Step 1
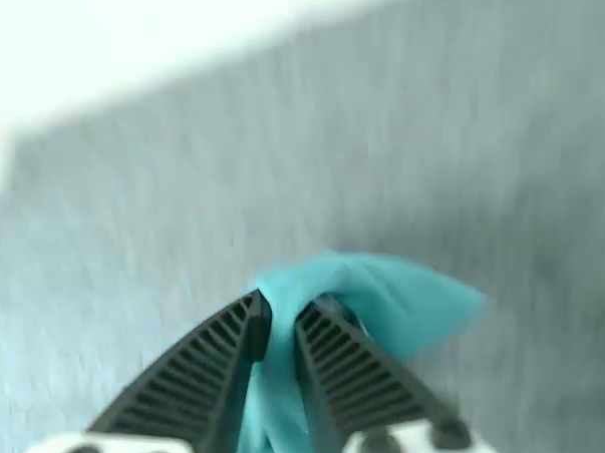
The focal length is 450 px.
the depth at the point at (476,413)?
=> The point at (476,413) sits about 10.5 inches away.
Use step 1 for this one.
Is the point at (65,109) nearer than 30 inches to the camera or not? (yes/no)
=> Yes.
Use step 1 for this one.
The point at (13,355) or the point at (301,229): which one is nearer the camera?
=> Going with the point at (301,229).
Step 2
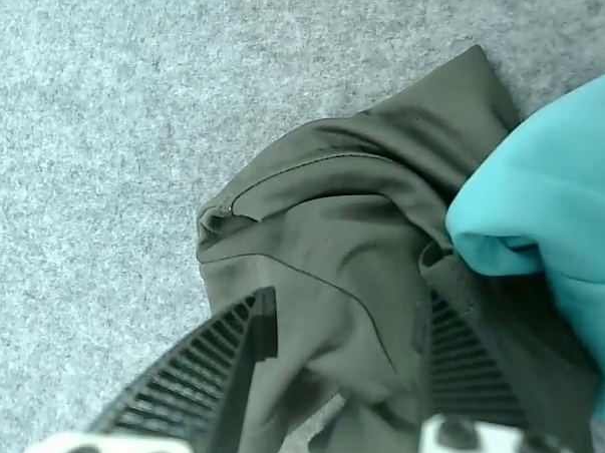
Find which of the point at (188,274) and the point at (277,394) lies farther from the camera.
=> It would be the point at (188,274).
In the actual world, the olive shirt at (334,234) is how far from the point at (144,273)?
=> Around 4.6 inches.
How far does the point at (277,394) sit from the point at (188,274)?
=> ~3.5 inches
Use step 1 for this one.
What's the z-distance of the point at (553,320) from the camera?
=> Looks like 10.6 inches.
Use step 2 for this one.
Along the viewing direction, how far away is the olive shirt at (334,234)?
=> 6.6 inches from the camera.
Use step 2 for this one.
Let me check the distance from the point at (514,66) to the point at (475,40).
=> I'd say 0.8 inches.
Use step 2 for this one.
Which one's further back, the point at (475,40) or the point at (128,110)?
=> The point at (128,110) is the farther one.
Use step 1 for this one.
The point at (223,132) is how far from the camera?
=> It's 16.0 inches away.
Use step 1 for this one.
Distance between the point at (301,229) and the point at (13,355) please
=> About 11.5 inches, straight-line.
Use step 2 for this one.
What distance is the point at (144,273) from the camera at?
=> Roughly 9.2 inches.
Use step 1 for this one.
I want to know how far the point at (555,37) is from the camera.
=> Somewhere near 12.6 inches.
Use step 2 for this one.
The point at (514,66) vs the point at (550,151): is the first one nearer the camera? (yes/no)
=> No.
